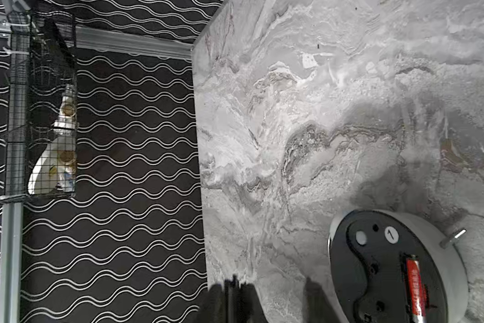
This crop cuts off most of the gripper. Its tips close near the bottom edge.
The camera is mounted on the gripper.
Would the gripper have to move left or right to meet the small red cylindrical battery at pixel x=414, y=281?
right
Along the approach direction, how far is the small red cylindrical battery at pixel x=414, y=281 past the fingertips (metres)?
0.108
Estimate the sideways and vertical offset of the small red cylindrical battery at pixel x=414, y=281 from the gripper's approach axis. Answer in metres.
right 0.119 / down 0.128
